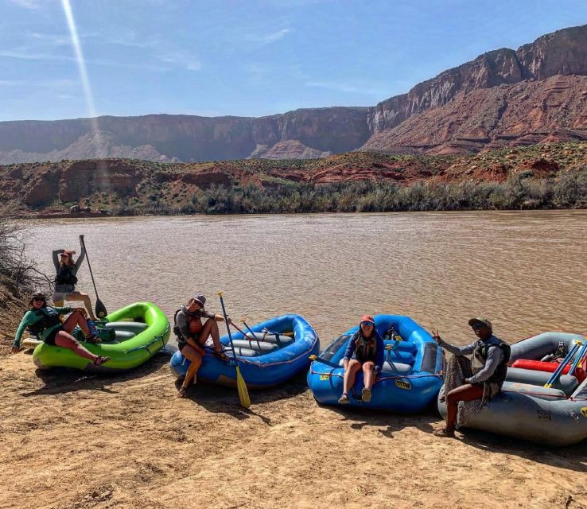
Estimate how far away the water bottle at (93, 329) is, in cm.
672.7
